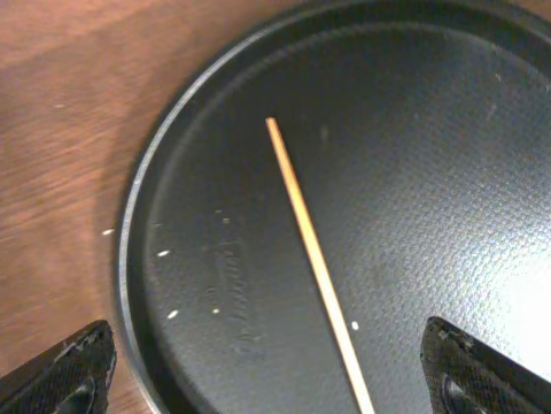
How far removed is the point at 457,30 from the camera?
0.776 feet

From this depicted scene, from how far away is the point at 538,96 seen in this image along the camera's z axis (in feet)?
0.814

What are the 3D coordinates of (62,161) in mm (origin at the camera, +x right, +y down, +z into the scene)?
(-145, -31, 251)

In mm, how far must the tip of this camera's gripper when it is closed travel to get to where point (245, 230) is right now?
162

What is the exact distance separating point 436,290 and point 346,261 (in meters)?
0.068

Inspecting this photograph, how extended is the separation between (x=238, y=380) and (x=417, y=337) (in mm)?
132

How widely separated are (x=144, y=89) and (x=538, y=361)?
1.118 ft

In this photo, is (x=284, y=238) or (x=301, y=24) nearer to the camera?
(x=301, y=24)

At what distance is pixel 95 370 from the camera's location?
85mm

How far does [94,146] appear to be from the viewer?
0.250 meters

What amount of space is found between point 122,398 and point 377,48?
0.997 ft

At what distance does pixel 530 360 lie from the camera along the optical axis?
0.272 meters

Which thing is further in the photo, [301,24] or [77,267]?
[77,267]

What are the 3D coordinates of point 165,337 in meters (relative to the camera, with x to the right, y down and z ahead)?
(-0.078, 0.092, 0.262)

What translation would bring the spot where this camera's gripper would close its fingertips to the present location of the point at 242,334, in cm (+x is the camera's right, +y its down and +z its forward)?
(-2.1, 5.6, 16.8)

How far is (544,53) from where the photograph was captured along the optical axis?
0.235 metres

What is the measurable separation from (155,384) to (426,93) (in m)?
0.269

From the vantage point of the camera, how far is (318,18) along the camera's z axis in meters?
0.226

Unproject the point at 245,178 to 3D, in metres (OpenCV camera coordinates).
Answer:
(-0.021, -0.019, 0.250)

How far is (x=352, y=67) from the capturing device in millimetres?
243

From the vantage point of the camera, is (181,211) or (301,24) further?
(181,211)

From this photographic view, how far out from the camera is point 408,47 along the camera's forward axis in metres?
0.242

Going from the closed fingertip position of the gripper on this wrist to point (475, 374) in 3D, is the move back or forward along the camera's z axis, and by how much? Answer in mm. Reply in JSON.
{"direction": "back", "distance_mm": 23}

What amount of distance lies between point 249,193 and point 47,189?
0.139 meters

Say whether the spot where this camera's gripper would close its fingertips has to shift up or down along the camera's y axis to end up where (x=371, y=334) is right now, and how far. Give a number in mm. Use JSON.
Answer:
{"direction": "down", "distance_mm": 57}
